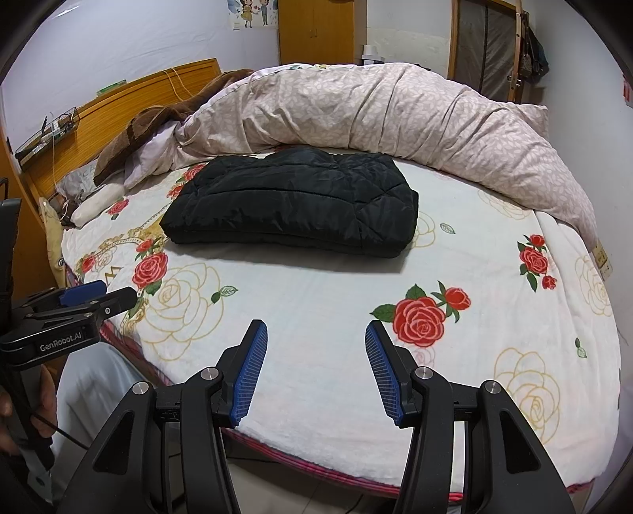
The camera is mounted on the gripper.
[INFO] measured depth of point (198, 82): 1.138m
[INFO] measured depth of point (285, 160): 0.460m
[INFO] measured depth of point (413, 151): 0.666m
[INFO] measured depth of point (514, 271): 0.387m
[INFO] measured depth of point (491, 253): 0.426m
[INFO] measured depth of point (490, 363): 0.278m
